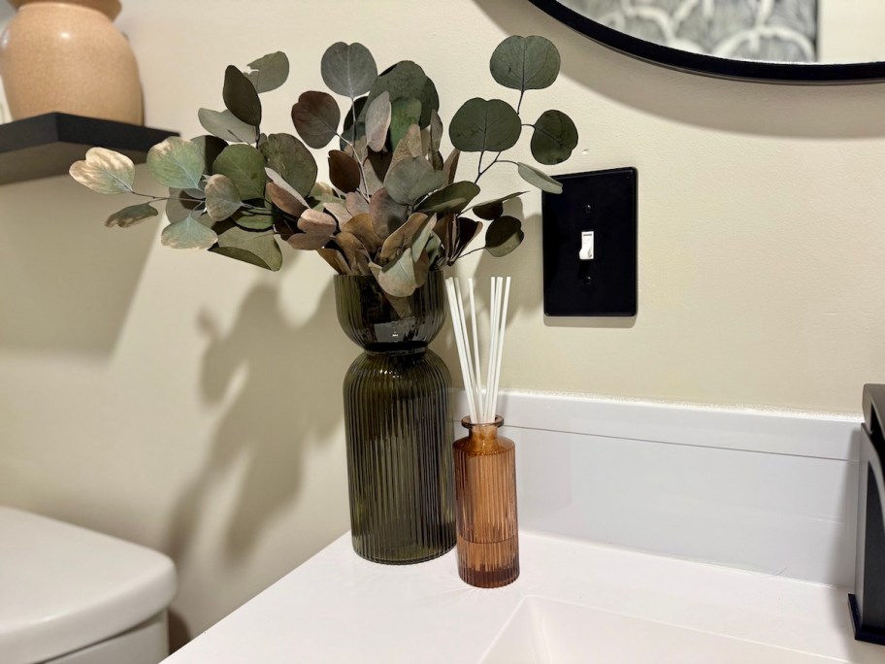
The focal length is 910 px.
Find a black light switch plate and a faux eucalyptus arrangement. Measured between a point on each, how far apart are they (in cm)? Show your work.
Black light switch plate: pixel (609, 244), depth ≈ 70.4 cm
Faux eucalyptus arrangement: pixel (365, 168), depth ≈ 67.5 cm
Gap in the image plane ≈ 19.5 cm
Depth gap = 70.4 − 67.5 = 2.9 cm
Distance = √(gap in the image plane² + depth gap²) = √(19.5² + 2.9²) = 19.7 cm
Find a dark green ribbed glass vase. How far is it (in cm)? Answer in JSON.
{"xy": [396, 422], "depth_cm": 69.8}
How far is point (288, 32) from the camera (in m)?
0.83
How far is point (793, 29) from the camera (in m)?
0.63
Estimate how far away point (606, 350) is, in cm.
71.8
